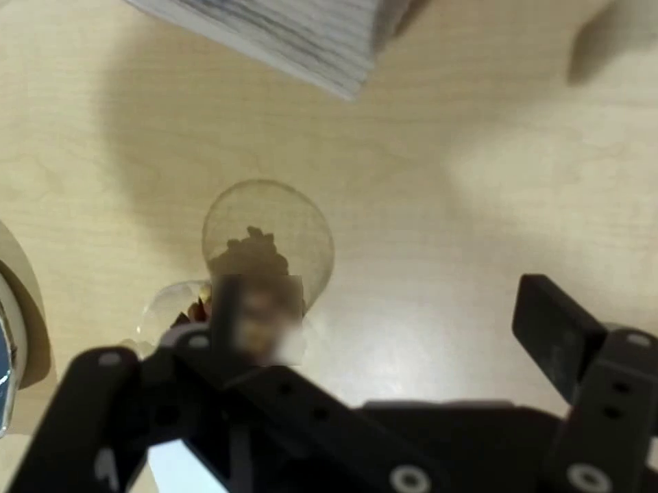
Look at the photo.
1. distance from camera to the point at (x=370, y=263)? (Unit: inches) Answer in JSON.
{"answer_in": 12}
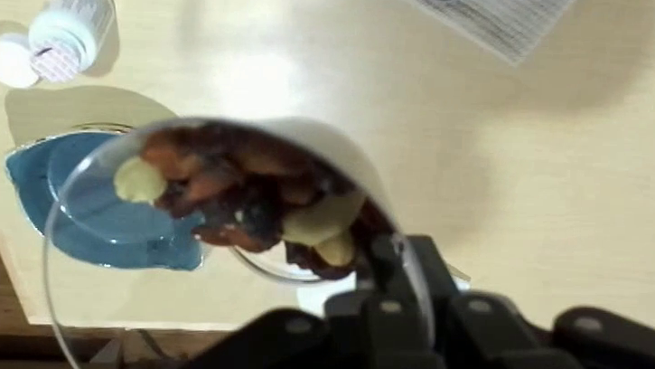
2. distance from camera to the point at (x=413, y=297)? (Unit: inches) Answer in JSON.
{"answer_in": 5}
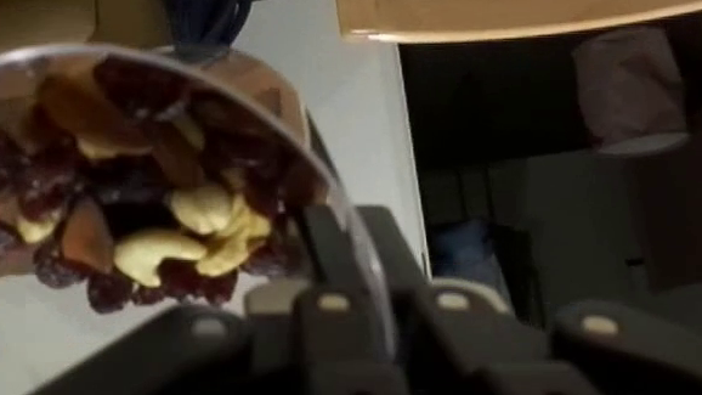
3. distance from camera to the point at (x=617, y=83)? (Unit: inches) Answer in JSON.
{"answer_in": 129}
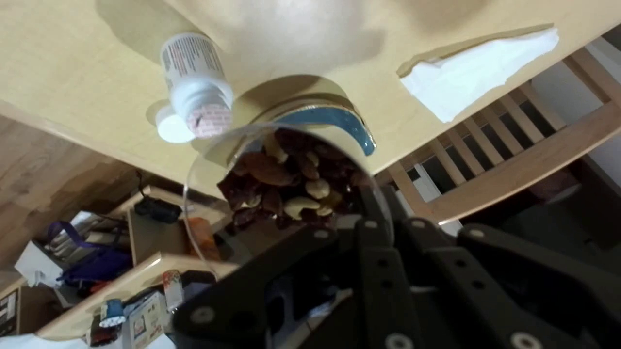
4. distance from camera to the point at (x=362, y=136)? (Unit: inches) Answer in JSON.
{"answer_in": 18}
